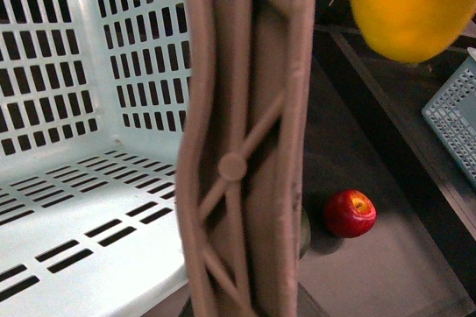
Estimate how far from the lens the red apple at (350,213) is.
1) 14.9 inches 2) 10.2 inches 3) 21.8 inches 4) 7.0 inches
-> 3) 21.8 inches
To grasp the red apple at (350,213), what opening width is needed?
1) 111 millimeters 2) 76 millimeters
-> 2) 76 millimeters
